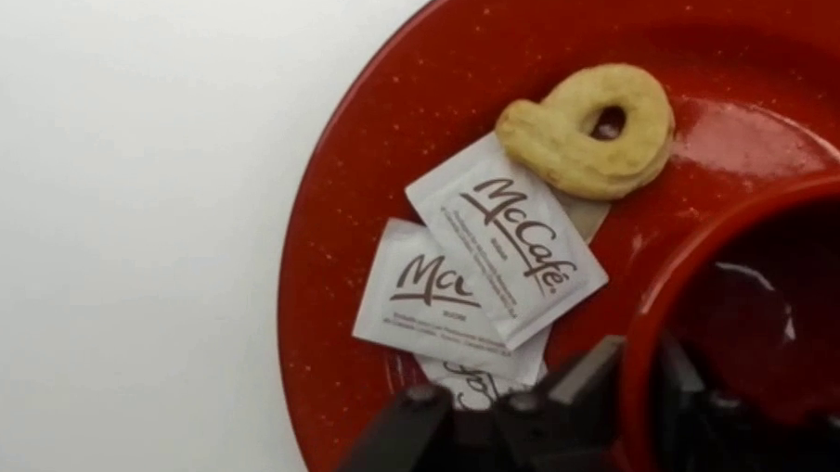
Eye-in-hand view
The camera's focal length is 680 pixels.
Set the gripper width for the pale tan looped biscuit at pixel [597, 169]: how wide is it (millimeters)? Format: JSON
Answer: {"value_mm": 47}
In this picture, how far from the camera is the plate at pixel [828, 64] (millimeters)? Format: JSON
Answer: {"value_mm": 212}
The plate at pixel [828, 64] is how far from the pale tan looped biscuit at pixel [597, 169] (millimeters)? Format: JSON
Answer: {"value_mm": 78}
Estimate the distance from the camera to the pale tan looped biscuit at pixel [597, 169]. In millimeters, please. Format: JSON
Answer: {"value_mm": 214}
